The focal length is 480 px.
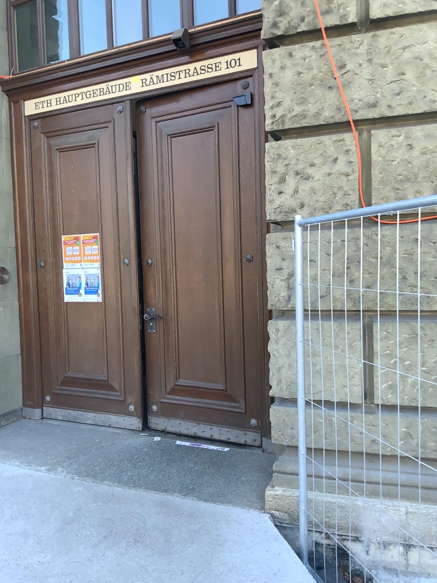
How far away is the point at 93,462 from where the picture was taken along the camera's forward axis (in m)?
3.49

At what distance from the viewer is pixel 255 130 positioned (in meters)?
3.60

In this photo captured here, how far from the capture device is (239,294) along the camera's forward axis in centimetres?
372

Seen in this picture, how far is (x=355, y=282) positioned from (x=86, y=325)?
105 inches

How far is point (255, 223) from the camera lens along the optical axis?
142 inches

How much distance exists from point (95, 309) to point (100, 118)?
5.47 feet

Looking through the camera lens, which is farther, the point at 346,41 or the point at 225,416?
the point at 225,416

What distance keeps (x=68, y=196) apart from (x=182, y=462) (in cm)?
252

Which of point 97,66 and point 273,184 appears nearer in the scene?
point 273,184

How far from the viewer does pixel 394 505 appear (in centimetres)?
251

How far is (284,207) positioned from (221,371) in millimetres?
1656

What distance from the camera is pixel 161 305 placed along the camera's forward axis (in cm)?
409

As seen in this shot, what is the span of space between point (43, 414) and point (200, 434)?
161 centimetres

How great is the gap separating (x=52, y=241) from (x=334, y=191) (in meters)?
2.83

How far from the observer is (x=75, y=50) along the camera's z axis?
4.28m

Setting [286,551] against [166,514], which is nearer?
[286,551]

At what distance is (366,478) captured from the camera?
8.66 ft

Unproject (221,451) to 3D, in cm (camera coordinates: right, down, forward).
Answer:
(2, 125, 364)

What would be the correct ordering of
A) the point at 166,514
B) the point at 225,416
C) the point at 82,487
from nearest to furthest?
the point at 166,514 < the point at 82,487 < the point at 225,416

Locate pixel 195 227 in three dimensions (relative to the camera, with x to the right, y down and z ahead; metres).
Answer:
(-0.18, -0.46, 3.89)

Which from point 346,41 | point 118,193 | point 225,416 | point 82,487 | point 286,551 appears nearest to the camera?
point 286,551

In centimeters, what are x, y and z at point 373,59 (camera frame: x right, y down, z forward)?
(82, -119, 254)

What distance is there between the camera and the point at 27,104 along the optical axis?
4488mm
